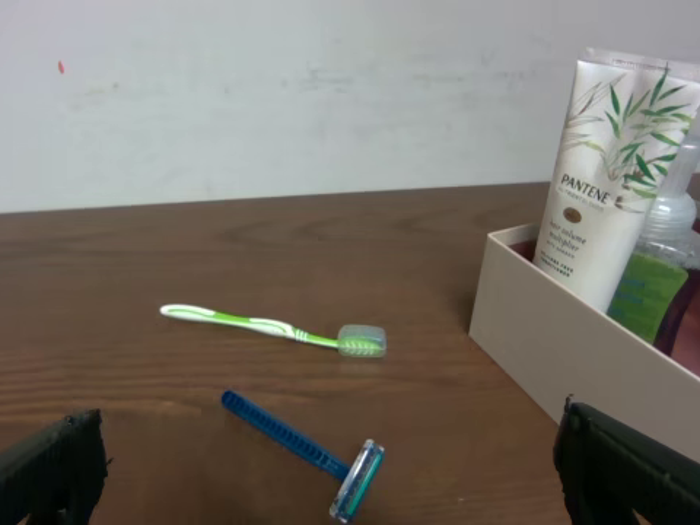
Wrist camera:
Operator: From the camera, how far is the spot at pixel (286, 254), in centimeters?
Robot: 48.6 cm
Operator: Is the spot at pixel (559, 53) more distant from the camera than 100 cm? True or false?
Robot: false
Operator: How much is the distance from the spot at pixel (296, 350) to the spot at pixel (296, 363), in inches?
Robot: 0.6 in
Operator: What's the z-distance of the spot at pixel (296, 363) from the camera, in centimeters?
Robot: 35.0 cm
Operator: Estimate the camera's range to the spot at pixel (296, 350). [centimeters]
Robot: 36.2 cm
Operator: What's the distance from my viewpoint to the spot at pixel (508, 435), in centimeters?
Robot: 30.2 cm
